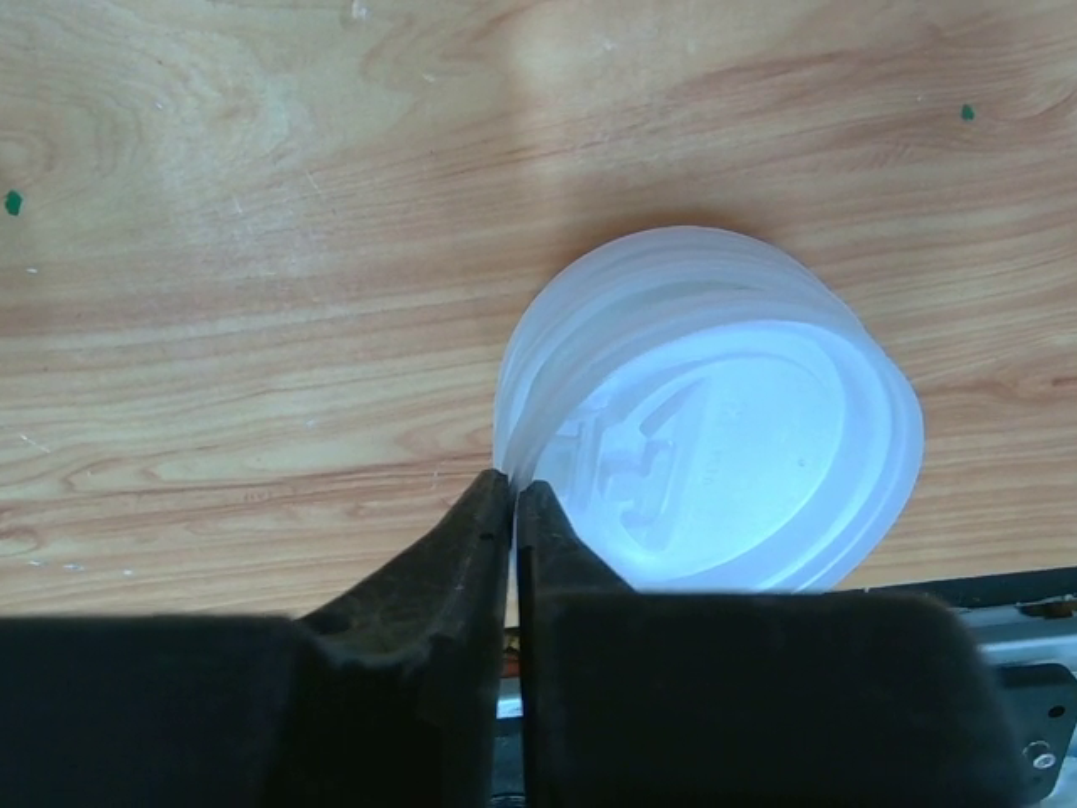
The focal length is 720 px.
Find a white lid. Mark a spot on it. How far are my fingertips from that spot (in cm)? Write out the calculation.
Where the fingertips would meet: at (512, 487), depth ≈ 14.9 cm
White lid: at (709, 408), depth ≈ 14.9 cm
Forward = object depth - fingertip depth = 14.9 - 14.9 = 0.0 cm
Right of the fingertips ≈ 4.0 cm
Down from the fingertips ≈ -1.6 cm
Total distance = √(forward² + right² + down²) = √(0.0² + 4.0² + (-1.6)²) = 4.3 cm
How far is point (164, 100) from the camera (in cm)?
16.7
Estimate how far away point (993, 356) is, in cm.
20.5
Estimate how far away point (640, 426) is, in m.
0.149
